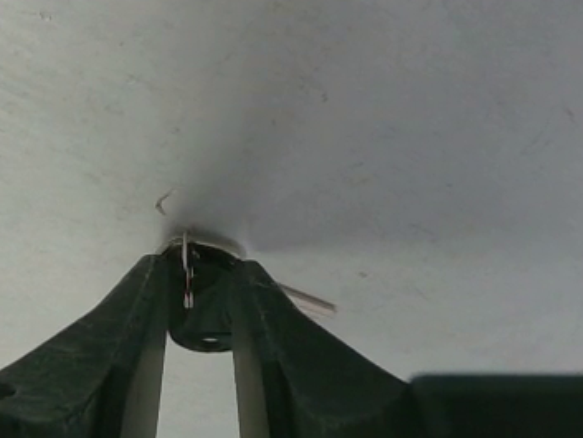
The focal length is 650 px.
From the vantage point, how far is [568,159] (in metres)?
0.140

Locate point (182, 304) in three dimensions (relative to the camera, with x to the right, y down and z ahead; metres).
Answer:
(-0.028, 0.022, 0.165)

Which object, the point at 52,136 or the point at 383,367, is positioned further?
the point at 383,367

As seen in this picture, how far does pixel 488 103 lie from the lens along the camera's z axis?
5.01 inches

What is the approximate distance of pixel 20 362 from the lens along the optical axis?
0.266 ft

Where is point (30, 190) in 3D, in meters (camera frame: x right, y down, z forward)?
(-0.058, -0.006, 0.140)

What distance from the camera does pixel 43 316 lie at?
0.590 feet

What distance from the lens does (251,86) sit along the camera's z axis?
0.121 metres

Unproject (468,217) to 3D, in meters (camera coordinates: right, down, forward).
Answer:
(0.040, -0.001, 0.153)

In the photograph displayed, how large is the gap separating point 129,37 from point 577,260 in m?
0.120

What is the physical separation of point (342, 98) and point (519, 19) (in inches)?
1.29

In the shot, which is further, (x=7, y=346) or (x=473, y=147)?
(x=7, y=346)

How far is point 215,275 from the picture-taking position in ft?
0.526

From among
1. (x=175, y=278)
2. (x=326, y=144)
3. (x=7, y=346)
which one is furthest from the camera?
(x=7, y=346)

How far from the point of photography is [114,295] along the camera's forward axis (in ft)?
0.364

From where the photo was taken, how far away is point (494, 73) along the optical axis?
0.399 feet

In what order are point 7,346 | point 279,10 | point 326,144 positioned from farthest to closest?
1. point 7,346
2. point 326,144
3. point 279,10

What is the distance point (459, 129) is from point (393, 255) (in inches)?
1.63

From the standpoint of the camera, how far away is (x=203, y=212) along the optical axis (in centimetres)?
14.8

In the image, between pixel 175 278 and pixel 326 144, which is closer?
pixel 326 144

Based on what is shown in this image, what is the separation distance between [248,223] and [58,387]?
3.30 inches

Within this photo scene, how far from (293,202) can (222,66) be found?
0.040 metres

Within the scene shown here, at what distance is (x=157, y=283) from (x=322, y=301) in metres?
0.065
